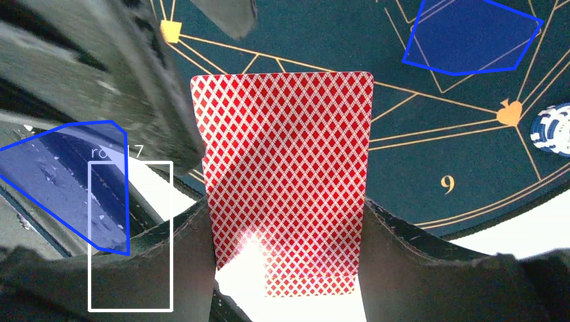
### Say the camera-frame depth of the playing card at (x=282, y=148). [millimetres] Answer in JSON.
{"estimate_mm": 108}

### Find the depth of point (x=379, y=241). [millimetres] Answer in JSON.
{"estimate_mm": 95}

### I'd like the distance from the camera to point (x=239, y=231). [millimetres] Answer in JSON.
{"estimate_mm": 90}

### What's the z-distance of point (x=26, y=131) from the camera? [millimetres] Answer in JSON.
{"estimate_mm": 243}

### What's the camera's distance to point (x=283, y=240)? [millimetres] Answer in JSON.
{"estimate_mm": 119}

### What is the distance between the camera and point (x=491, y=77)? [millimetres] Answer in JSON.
{"estimate_mm": 236}

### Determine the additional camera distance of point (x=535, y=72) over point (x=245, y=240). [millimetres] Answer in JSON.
{"estimate_mm": 153}

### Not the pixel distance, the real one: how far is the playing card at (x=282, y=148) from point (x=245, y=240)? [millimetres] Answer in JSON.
{"estimate_mm": 39}

